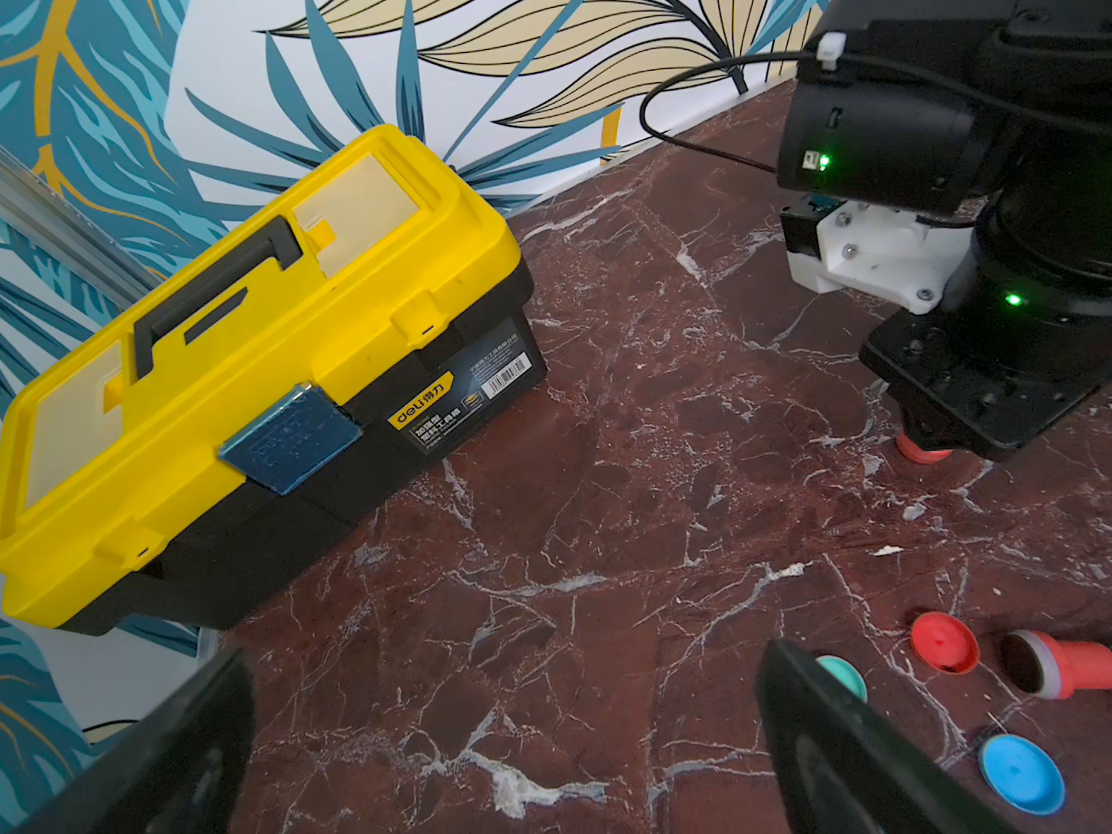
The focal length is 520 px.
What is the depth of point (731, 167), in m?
0.489
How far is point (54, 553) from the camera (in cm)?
28.9
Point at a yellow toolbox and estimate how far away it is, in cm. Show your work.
Position in the image: (310, 365)
Edges: (3, 601), (504, 221)
Apparent span = √((504 - 3)² + (601 - 221)²) = 629 px
True span ≈ 35.3 cm
Depth = focal length × true span / apparent span = 520 × 35.3 / 629 = 29.2 cm
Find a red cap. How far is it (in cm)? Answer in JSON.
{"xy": [945, 643], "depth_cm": 26.3}
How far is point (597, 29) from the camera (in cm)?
49.1
